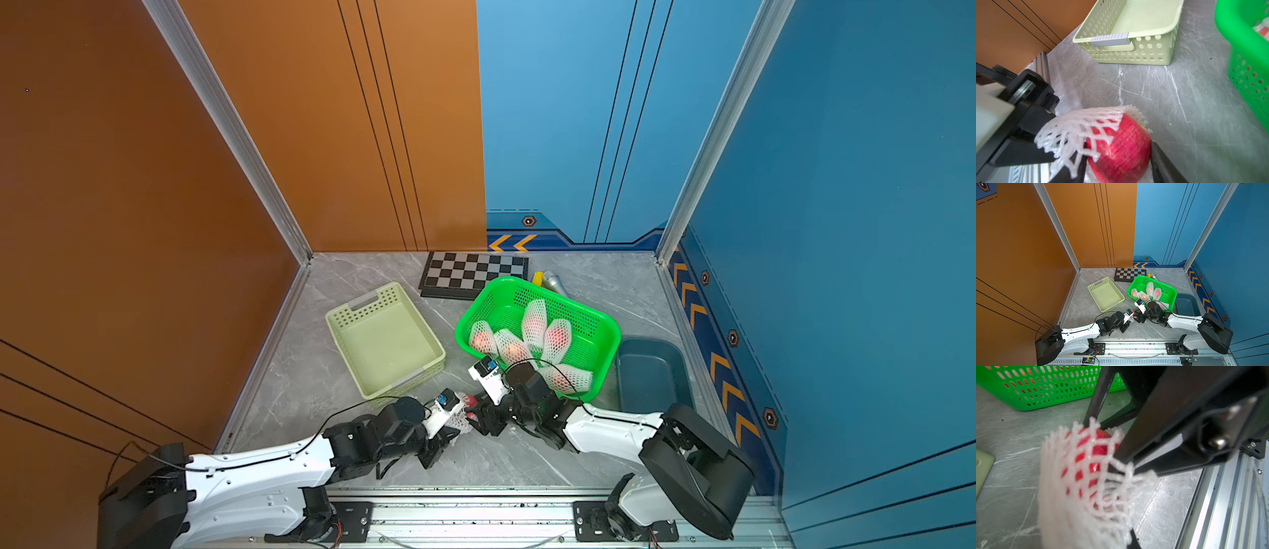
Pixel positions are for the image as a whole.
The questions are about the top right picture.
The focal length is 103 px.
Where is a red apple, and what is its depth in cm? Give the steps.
Location: (1118, 147)
Edge pixels: (1099, 140), (1147, 167)
Apparent span = √((1147 − 1099)² + (167 − 140)²) = 55 px
Actual span ≈ 4.2 cm
Distance = focal length × actual span / apparent span = 103 × 4.2 / 55 = 7.9 cm
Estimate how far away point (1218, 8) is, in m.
0.094
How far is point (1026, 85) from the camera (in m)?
0.106
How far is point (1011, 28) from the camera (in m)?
0.430
